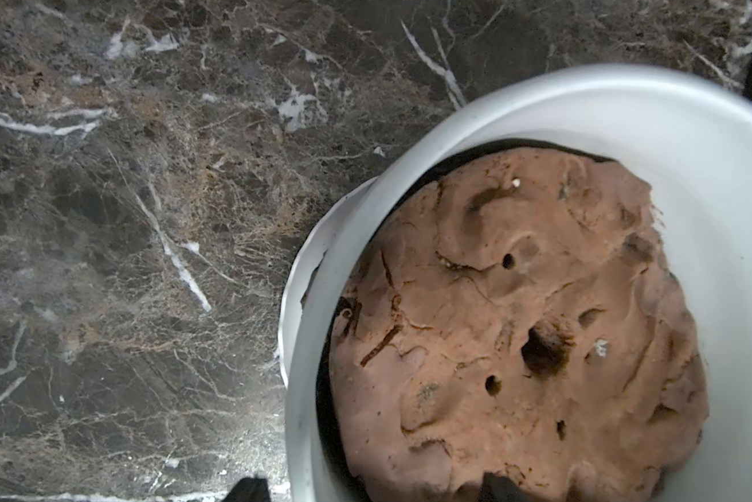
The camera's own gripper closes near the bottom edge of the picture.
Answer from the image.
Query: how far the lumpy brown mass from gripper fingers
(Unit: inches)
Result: 3.4 inches
